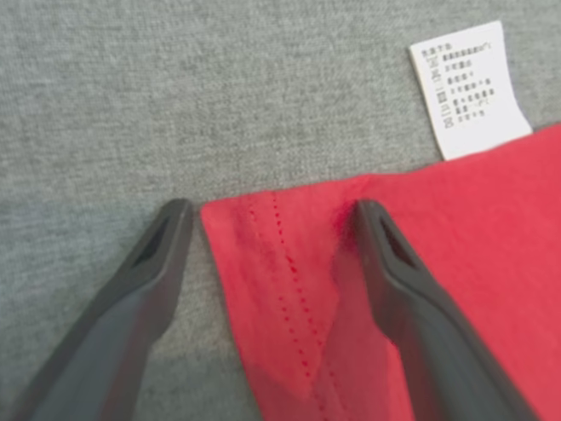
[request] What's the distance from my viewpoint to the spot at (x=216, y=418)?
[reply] approx. 3.5in
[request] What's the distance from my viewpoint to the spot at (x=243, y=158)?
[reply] approx. 3.6in
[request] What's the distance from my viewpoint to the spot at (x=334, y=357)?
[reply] approx. 3.7in
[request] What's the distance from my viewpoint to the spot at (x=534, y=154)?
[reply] approx. 4.3in
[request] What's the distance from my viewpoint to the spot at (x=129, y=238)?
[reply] approx. 3.3in
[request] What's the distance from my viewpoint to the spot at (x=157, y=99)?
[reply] approx. 3.4in
